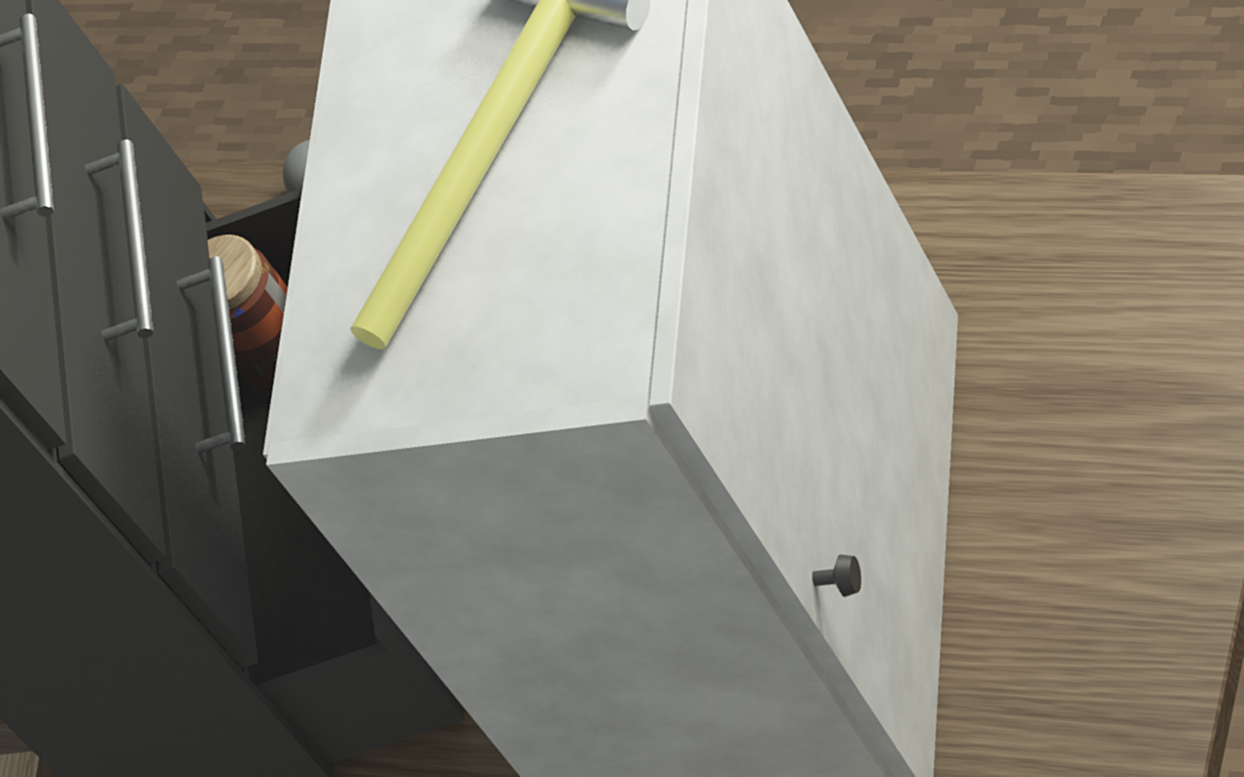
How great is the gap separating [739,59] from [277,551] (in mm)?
699

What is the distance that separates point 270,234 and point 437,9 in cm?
57.9

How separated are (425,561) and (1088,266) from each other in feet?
2.19

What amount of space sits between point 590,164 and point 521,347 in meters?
0.13

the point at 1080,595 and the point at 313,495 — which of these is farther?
the point at 1080,595

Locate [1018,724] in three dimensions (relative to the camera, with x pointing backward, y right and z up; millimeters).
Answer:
(-3039, 272, -231)

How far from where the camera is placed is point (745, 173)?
9.192 ft

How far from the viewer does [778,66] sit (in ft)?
9.49

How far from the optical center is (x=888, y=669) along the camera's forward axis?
116.87 inches

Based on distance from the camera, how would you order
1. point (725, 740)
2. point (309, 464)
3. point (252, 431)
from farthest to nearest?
point (252, 431), point (725, 740), point (309, 464)

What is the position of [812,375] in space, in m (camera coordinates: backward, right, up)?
(-2.883, 0.124, 0.009)

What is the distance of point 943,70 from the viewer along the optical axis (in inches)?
180.10

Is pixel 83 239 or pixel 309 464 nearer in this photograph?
pixel 309 464

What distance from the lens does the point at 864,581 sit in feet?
9.64

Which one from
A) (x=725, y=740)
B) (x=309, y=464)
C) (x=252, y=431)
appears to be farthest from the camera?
(x=252, y=431)

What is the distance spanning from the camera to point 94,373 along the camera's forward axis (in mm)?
2960

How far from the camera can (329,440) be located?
2690mm

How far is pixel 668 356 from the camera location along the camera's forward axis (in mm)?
2633

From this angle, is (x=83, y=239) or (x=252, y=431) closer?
(x=83, y=239)

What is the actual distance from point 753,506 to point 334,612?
0.63 m

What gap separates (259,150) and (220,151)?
0.05 meters

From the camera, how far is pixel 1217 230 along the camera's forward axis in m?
3.20

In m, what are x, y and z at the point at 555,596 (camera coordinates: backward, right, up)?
(-2.808, -0.042, -0.132)
